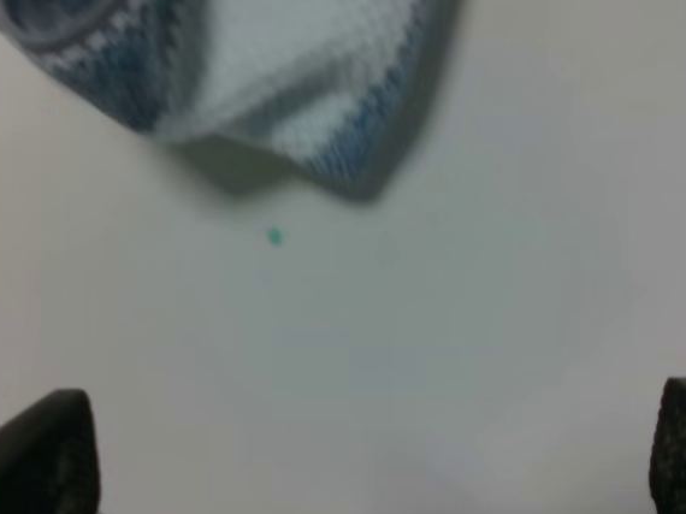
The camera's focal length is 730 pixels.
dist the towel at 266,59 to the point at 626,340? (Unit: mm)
226 mm
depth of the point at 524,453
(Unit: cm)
37 cm
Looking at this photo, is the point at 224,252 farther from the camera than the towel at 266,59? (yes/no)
yes
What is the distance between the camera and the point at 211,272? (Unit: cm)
35 cm
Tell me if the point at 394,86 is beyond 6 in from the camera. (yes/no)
yes
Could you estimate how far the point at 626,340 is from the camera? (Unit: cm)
37 cm
